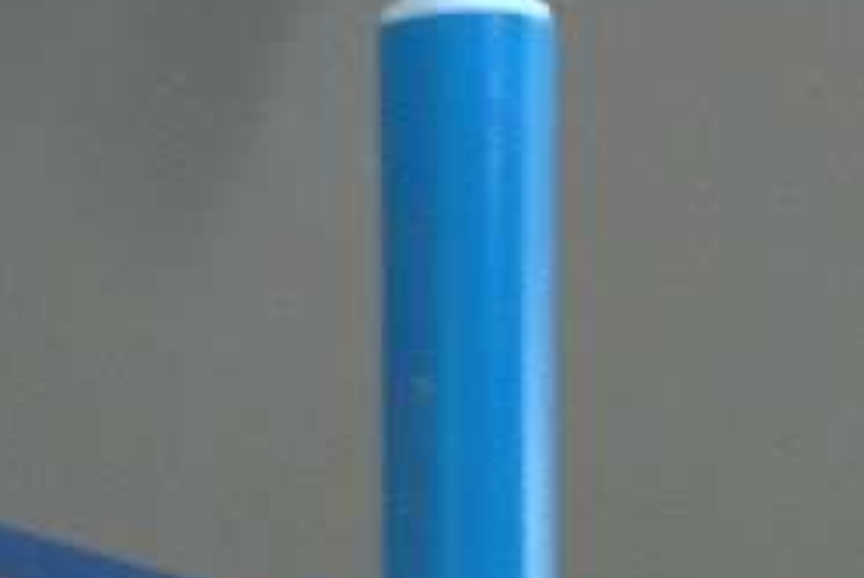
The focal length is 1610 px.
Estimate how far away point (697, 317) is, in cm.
31.9
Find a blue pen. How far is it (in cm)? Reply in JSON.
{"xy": [470, 47], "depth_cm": 12.2}
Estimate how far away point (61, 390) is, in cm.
28.3
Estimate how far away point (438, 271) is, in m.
0.12
